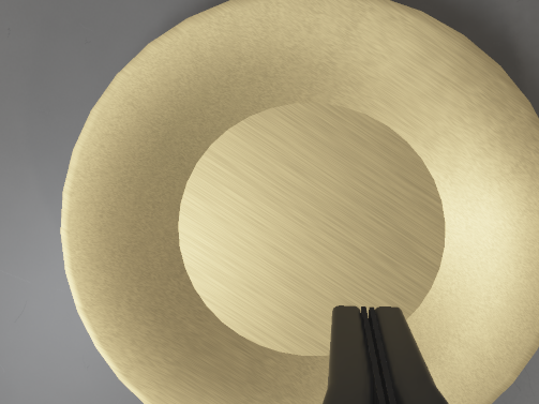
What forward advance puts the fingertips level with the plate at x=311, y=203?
84 millimetres
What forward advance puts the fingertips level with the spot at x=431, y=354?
76 millimetres
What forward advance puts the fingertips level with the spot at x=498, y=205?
73 millimetres
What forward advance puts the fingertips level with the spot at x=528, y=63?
85 millimetres
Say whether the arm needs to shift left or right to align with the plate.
left
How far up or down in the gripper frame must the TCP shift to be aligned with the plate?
8 millimetres up
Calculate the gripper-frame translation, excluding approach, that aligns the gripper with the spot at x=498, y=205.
57 millimetres to the right; 11 millimetres up
